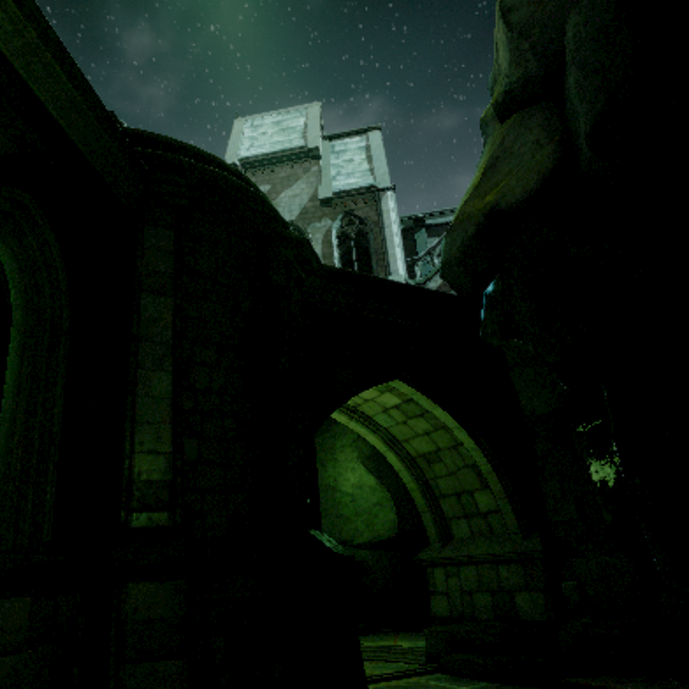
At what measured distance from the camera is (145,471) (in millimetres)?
6280

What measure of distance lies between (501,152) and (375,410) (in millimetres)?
6690

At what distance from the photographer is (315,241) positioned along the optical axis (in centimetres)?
2973

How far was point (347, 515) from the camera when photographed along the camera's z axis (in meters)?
15.9

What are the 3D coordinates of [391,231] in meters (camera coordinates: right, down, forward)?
(2.21, -5.67, 29.02)

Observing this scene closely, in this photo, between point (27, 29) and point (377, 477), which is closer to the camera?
point (27, 29)

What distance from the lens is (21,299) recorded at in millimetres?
6024

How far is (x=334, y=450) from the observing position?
1594 cm

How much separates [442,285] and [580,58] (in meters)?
19.7

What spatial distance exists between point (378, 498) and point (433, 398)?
405cm

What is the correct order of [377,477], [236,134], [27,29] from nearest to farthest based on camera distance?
[27,29], [377,477], [236,134]

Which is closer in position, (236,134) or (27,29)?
(27,29)

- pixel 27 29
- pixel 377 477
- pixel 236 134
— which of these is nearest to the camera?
pixel 27 29

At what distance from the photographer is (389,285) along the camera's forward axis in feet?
45.3

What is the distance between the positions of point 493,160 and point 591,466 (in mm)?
6737

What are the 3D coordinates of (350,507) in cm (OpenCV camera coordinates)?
(11, 457, 1570)

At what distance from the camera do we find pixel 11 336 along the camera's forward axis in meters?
6.11

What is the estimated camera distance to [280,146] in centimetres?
3202

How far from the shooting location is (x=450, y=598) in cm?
1449

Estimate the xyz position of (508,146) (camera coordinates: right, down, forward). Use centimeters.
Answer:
(341, -416, 1251)

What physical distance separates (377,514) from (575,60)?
11402 mm

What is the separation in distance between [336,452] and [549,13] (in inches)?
440
